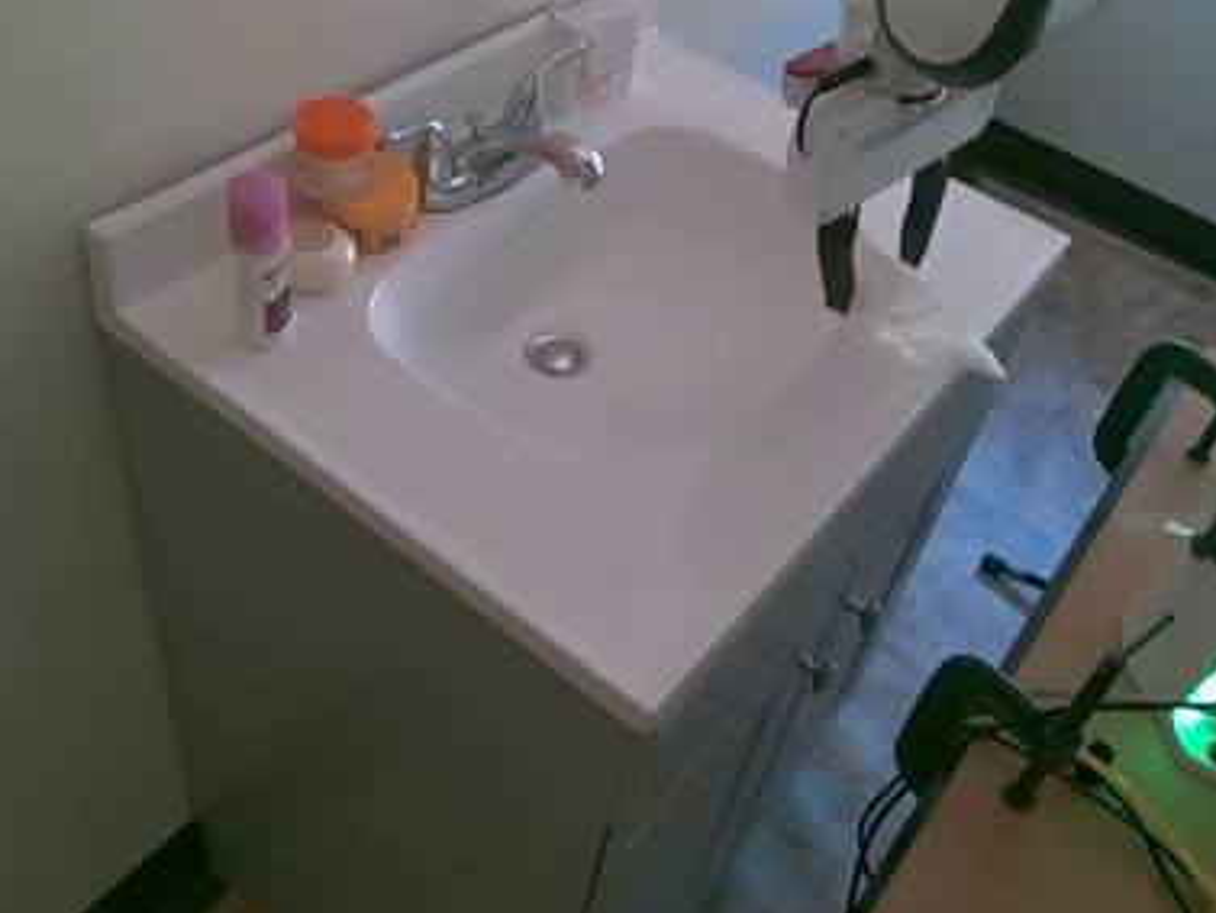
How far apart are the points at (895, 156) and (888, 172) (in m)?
0.01
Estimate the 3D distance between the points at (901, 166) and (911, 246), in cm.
10.9
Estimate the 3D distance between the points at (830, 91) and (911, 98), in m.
0.07
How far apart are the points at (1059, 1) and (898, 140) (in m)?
0.20
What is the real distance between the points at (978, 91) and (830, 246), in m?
0.16
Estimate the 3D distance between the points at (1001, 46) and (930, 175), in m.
0.26
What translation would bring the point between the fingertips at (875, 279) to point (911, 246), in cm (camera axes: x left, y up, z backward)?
-3.0, 2.6, -1.3
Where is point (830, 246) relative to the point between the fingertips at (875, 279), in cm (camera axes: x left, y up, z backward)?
4.5, 1.9, 6.0
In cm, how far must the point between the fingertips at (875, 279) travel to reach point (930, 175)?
8.7
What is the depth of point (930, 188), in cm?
93.7
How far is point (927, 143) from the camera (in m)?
0.89
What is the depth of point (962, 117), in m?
0.91
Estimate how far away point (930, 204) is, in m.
0.95
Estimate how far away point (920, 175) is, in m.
0.94
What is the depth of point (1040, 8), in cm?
65.6
